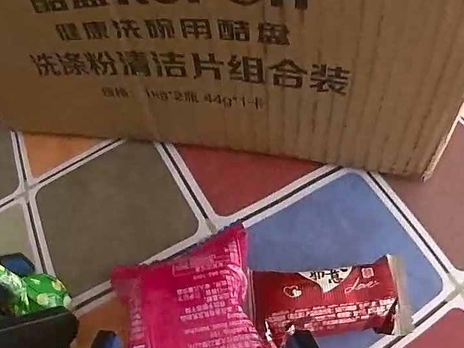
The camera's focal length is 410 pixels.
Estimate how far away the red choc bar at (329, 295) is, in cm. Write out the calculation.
True size ≈ 2.2 cm
Edge pixels: (326, 269), (335, 333)
Size in pixels = √((335 - 326)² + (333 - 269)²) = 65 px
Depth = focal length × true size / size in pixels = 410 × 2.2 / 65 = 13.9 cm
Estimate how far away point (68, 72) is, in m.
0.16
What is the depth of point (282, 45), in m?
0.12
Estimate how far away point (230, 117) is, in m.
0.16
